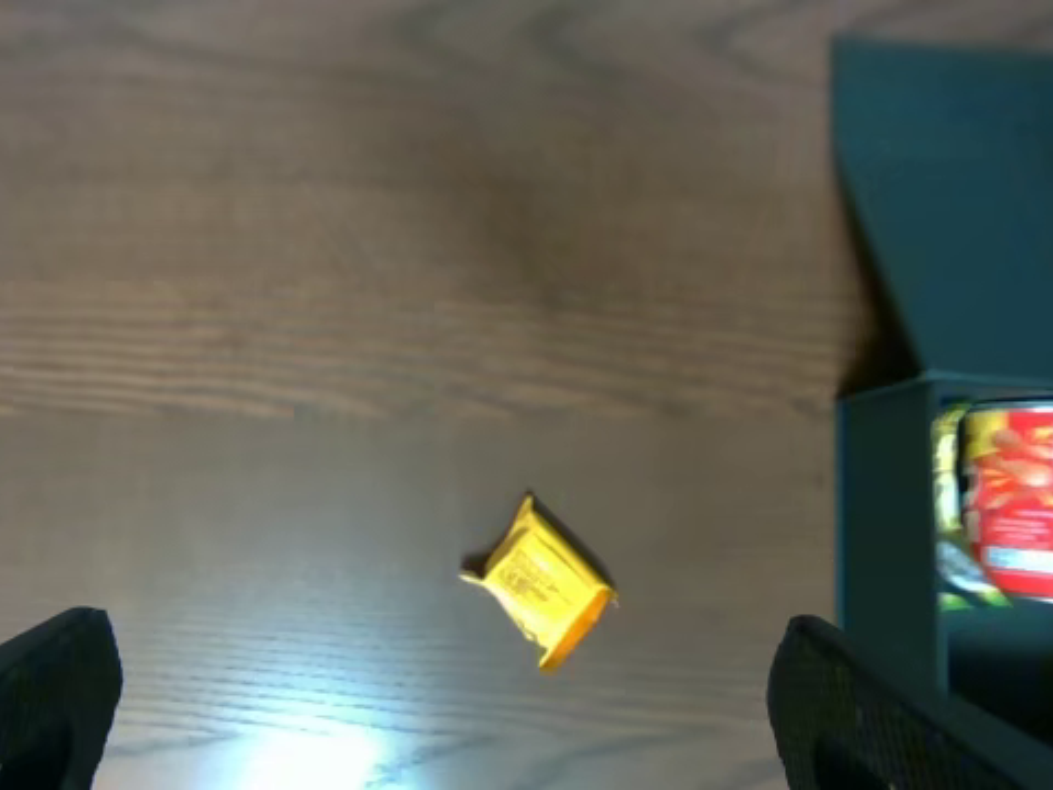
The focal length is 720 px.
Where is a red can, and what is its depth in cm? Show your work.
Pixel: (1045, 470)
Edge pixels: (1041, 402), (1049, 597)
Size in pixels = sqrt((1049 - 1041)**2 + (597 - 402)**2) = 195 px
True size ~ 9.8 cm
Depth = focal length * true size / size in pixels = 720 * 9.8 / 195 = 36.2 cm
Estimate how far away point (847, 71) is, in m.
0.455
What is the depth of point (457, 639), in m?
0.408
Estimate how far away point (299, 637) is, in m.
0.406
